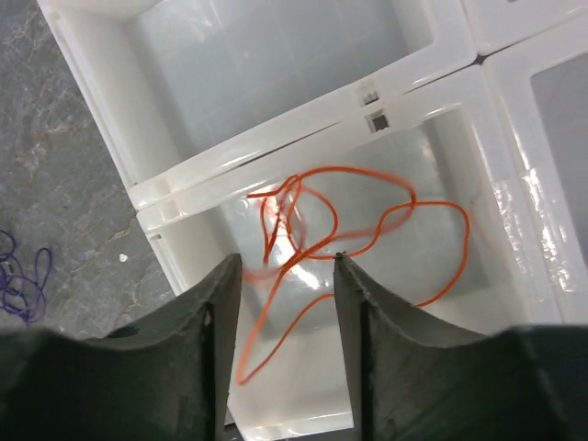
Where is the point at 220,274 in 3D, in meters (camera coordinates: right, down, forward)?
(-0.024, 0.018, 0.122)

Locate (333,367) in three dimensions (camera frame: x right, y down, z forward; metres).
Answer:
(0.021, 0.077, 0.187)

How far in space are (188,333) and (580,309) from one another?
124mm

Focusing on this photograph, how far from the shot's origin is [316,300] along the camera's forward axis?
0.737 ft

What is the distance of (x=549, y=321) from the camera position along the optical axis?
0.122m

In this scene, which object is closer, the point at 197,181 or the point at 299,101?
the point at 197,181

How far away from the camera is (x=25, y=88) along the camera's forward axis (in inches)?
9.81

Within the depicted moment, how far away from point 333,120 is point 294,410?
0.133 m

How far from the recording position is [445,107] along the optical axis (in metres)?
0.113

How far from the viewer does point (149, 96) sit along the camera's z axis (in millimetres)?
211

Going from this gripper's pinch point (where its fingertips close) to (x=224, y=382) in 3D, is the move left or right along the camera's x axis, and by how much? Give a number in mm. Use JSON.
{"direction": "left", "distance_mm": 19}

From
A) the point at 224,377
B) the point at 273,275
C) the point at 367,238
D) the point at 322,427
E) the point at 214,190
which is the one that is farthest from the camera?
the point at 273,275

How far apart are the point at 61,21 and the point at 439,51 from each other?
18.2cm

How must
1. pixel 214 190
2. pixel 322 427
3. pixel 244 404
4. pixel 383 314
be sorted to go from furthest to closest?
pixel 244 404 > pixel 322 427 > pixel 214 190 > pixel 383 314

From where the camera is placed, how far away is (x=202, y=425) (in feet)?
0.276

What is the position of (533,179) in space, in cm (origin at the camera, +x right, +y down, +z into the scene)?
(7.5, -1.3, 11.1)

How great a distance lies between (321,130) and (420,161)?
0.285 feet

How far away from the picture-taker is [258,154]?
0.436ft

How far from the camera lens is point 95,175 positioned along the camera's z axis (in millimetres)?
251

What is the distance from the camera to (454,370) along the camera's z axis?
0.156ft

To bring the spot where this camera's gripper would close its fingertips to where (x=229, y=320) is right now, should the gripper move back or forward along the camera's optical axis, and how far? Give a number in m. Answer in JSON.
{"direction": "back", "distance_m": 0.029}

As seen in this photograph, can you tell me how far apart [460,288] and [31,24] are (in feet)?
1.037

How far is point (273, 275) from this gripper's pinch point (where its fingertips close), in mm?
81

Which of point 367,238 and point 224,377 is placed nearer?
point 224,377

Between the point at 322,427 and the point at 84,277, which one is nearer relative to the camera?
the point at 322,427

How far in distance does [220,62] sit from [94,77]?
0.222ft

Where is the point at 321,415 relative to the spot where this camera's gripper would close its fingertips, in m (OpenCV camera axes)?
(0.015, 0.070, 0.012)
